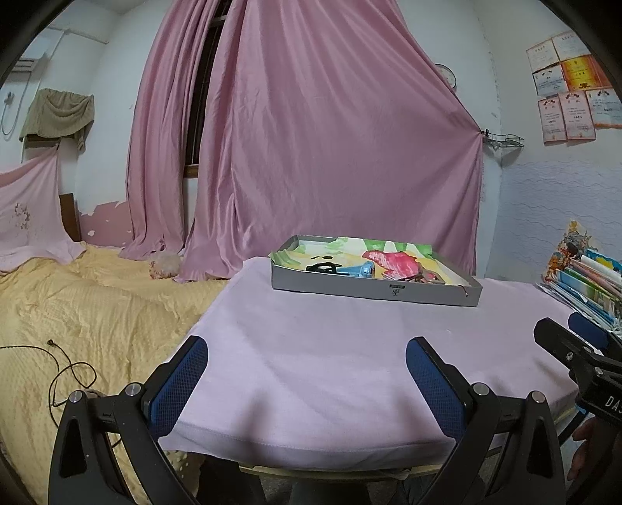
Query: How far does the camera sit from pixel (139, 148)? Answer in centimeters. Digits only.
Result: 118.6
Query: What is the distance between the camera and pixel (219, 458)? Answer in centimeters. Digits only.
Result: 13.6
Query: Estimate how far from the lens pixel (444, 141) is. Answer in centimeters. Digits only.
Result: 100.8
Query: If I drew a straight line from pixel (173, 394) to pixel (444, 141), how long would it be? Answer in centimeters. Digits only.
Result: 143.9
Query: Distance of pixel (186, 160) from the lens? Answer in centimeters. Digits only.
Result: 124.0
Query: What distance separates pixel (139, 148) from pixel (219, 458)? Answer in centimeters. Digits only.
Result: 180.7
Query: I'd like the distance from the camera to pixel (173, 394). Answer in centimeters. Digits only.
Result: 6.9
